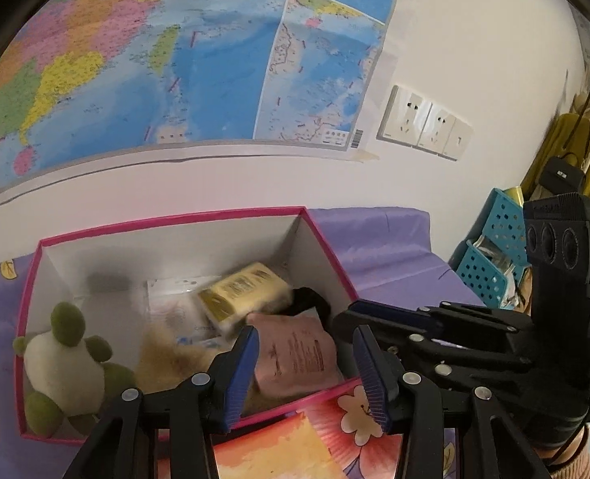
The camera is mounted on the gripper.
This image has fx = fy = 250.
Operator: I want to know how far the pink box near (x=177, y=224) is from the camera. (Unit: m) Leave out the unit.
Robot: 0.208
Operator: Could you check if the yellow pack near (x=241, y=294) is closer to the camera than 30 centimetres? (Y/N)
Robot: Y
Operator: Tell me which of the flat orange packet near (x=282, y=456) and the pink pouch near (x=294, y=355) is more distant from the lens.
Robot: pink pouch
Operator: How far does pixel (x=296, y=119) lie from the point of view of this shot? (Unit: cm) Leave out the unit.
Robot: 26.2
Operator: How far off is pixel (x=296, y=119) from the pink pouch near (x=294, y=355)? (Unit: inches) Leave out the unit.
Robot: 9.5
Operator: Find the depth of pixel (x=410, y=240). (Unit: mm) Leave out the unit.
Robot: 456
